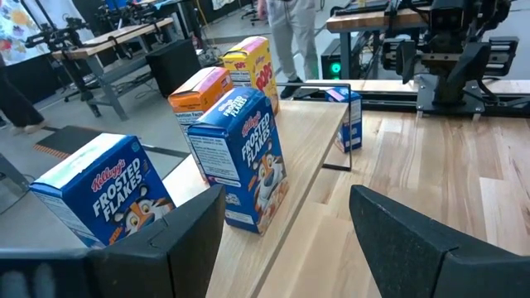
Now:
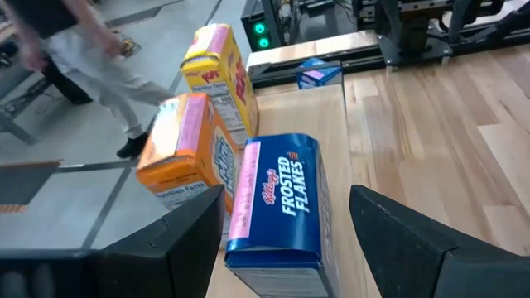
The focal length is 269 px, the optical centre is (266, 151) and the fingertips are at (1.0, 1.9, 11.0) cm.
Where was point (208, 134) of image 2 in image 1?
[217, 90]
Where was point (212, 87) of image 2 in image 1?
[240, 74]
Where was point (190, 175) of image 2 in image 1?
[196, 105]
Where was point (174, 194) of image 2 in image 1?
[185, 117]
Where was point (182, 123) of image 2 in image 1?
[204, 79]
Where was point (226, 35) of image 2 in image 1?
[260, 43]
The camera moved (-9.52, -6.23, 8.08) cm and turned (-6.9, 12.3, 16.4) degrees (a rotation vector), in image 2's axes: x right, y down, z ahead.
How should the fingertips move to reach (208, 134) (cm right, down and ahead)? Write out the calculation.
Match in image 1: (217, 90)
Lens distortion: small
Without the rotation = (217, 90) rotated by (6.9, -12.3, -16.4) degrees = (129, 76)
Disparity in x = 129 - 208 = -79 px
Pixels from centre = 129 - 266 = -137 px
Depth = (focal length × move right - pixels from centre × move ahead) / disparity = (269 × (-9.52) - (-137) × 8.08) / (-79) = (-2560.88 - (-1106.96)) / (-79) = -1453.92 / (-79) = 18.4 cm
Right of the camera = (x - centre x) × depth / focal length = (208 - 266) × 18.4 / 269 = -4.0 cm
Down from the camera = (y - centre y) × depth / focal length = (134 - 151) × 18.4 / 269 = -1.2 cm
From the fingertips = (right, down, depth) - fingertips = (-4.0, -1.2, 18.4) - (1.0, 1.9, 11.0) = (-5.0, -3.1, 7.4) cm
Between the fingers? no
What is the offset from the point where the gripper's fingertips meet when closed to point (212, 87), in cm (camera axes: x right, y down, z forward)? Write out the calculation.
Match in image 1: (240, 74)
Lens distortion: small
Without the rotation = (240, 74) rotated by (6.9, -12.3, -16.4) degrees = (150, 53)
Disparity in x = 150 - 212 = -62 px
Pixels from centre = 150 - 266 = -116 px
Depth = (focal length × move right - pixels from centre × move ahead) / disparity = (269 × (-9.52) - (-116) × 8.08) / (-62) = (-2560.88 - (-937.28)) / (-62) = -1623.6 / (-62) = 26.2 cm
Right of the camera = (x - centre x) × depth / focal length = (212 - 266) × 26.2 / 269 = -5.3 cm
Down from the camera = (y - centre y) × depth / focal length = (87 - 151) × 26.2 / 269 = -6.2 cm
From the fingertips = (right, down, depth) - fingertips = (-5.3, -6.2, 26.2) - (1.0, 1.9, 11.0) = (-6.3, -8.1, 15.2) cm
Between the fingers? no
